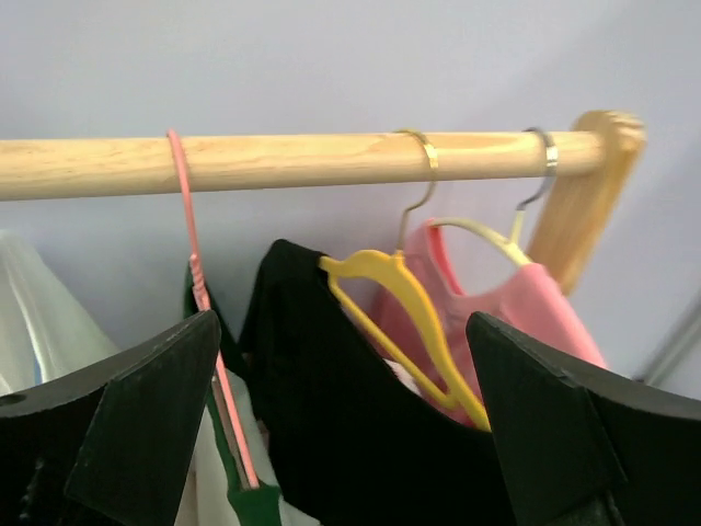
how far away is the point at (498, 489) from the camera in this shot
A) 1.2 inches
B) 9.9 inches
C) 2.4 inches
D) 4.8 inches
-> B
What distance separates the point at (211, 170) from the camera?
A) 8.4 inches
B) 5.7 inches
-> A
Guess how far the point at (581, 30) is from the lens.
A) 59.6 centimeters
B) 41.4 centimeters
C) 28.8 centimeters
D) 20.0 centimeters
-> B
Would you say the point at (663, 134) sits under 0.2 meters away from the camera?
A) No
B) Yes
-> A
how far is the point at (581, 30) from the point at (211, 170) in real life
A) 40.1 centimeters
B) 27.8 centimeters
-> A
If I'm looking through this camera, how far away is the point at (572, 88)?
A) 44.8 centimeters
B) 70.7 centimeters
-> A
